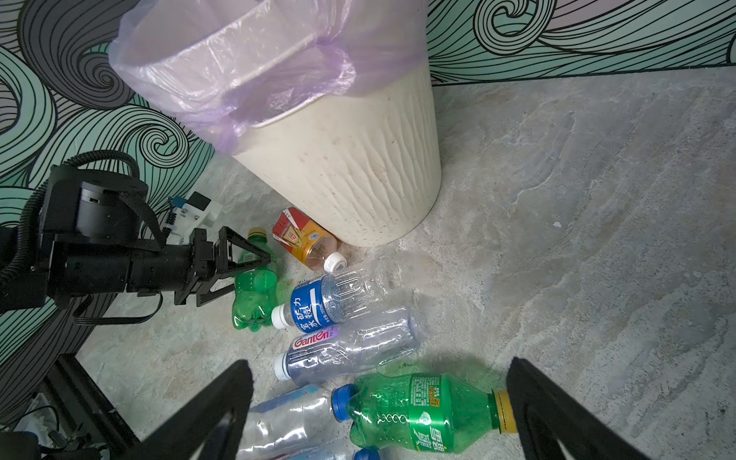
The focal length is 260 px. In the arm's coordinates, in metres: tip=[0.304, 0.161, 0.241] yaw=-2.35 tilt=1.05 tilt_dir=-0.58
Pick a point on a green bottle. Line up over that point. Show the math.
Green bottle: pixel (254, 302)
Where the gripper would land: (440, 387)
Gap right in the image ~ -0.250 m
Gap up in the image ~ 0.103 m
Image right, in the arm's axes = (cos(yaw), sin(yaw)) = (cos(-2.35), sin(-2.35)) = (-0.703, -0.711)
Image up, in the arm's axes = (-sin(yaw), cos(yaw)) = (0.711, -0.703)
Move = gap right * image right + gap up * image up = -0.250 * (-0.703, -0.711) + 0.103 * (0.711, -0.703) = (0.249, 0.105) m
New position = tip + move = (0.304, 0.161) + (0.249, 0.105) = (0.553, 0.266) m
Distance to move = sqrt(0.249**2 + 0.105**2) = 0.270 m
Lined up to begin with (within 0.02 m)? 0.270 >= 0.02, so no
